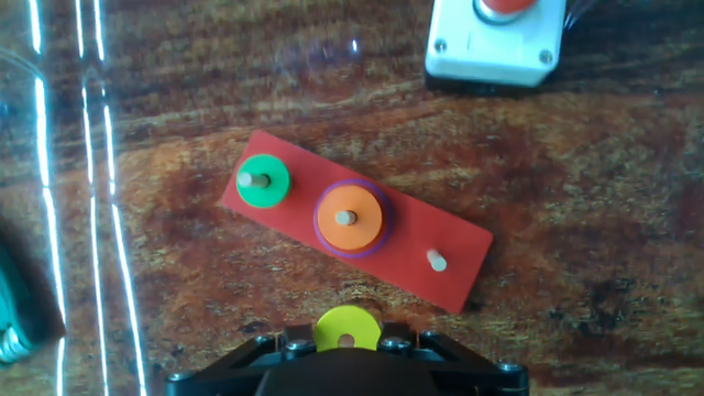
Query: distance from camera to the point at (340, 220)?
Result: 0.291 meters
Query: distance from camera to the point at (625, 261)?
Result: 0.323 meters
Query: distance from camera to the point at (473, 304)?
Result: 0.330 meters
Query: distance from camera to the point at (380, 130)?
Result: 0.343 meters
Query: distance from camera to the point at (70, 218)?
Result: 0.360 meters
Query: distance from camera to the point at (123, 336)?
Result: 0.352 meters
